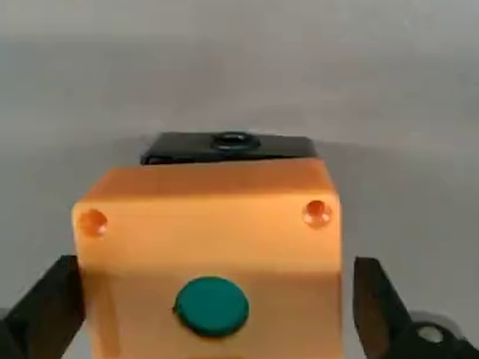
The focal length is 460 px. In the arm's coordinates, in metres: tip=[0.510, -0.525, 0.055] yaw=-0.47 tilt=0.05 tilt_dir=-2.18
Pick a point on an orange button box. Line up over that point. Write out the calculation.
Orange button box: pixel (210, 281)
Going straight down, the gripper lands at: (222, 264)
Gap right in the image ≈ -0.002 m
Gap up in the image ≈ 0.008 m (measured in the arm's xy plane; from this camera angle, the point appears below the landing spot)
Image right, in the arm's axes = (cos(yaw), sin(yaw)) = (cos(-0.47), sin(-0.47)) = (0.892, -0.453)
Image up, in the arm's axes = (-sin(yaw), cos(yaw)) = (0.453, 0.892)
Move = gap right * image right + gap up * image up = -0.002 * (0.892, -0.453) + 0.008 * (0.453, 0.892) = (0.002, 0.008) m
Target = tip + move = (0.510, -0.525) + (0.002, 0.008) = (0.512, -0.517) m
Distance to move = sqrt(0.002^2 + 0.008^2) = 0.008 m
Lined up before moving (within 0.02 m)? 0.008 < 0.02, so yes
